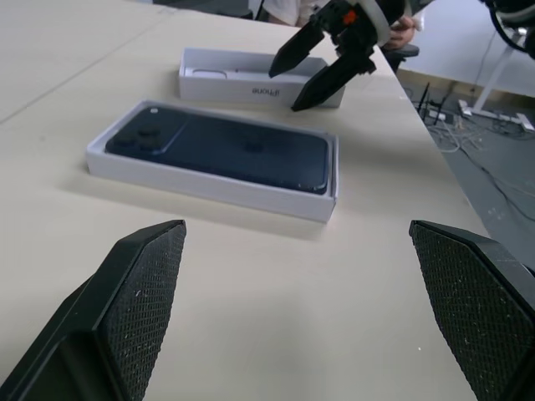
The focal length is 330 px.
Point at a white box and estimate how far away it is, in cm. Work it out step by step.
Position in the image: (210, 179)
Opposite edges: (102, 133), (337, 180)
Size in pixels = √((337 - 102)² + (180 - 133)²) = 240 px
True size ≈ 16.9 cm
Distance = focal length × true size / size in pixels = 330 × 16.9 / 240 = 23.2 cm
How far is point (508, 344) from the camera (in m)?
0.061
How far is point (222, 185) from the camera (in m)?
0.215
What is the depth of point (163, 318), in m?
0.082
